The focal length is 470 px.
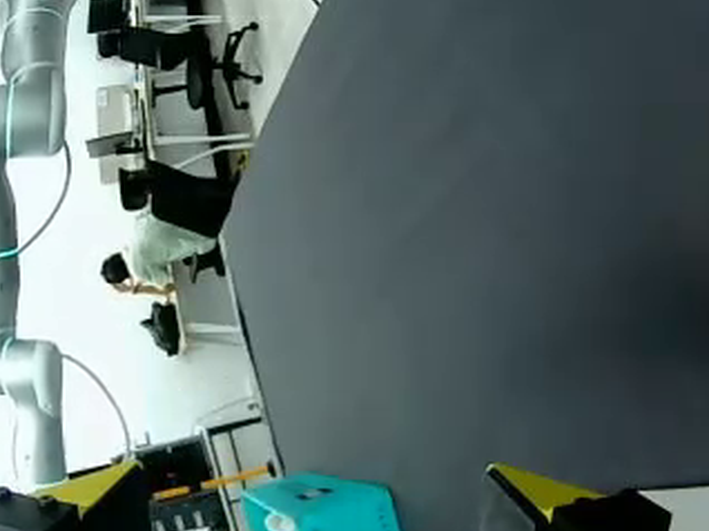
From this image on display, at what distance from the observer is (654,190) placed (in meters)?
0.27

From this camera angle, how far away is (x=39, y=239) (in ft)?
10.06

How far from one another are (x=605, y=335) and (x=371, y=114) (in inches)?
14.88

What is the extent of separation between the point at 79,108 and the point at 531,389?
4.47m

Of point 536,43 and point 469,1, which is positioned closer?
point 536,43

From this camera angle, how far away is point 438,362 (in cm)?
51.5

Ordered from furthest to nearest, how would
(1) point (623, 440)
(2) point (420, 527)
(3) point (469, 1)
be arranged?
(2) point (420, 527) > (3) point (469, 1) > (1) point (623, 440)

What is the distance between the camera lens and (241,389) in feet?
11.11

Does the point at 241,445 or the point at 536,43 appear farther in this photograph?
the point at 241,445

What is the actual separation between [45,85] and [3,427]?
3128 millimetres

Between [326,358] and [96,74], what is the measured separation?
14.261ft

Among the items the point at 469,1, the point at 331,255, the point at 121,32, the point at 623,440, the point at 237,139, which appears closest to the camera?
the point at 623,440

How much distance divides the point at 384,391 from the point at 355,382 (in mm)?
85

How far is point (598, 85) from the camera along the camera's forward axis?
0.961 ft

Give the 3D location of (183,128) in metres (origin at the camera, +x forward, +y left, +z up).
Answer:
(3.967, 1.527, 1.270)

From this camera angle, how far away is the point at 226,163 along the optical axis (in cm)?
388.7

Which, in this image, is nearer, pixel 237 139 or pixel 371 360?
pixel 371 360

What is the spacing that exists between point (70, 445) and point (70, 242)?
155.1 centimetres

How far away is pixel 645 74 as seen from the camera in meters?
0.26

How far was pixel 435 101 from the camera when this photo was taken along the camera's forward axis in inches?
17.90

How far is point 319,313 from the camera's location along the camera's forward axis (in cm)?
78.3

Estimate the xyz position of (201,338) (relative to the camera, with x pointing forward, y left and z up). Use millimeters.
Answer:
(3311, 1121, -529)

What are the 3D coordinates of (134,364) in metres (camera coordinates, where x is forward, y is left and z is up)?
(3.096, 1.586, -0.709)
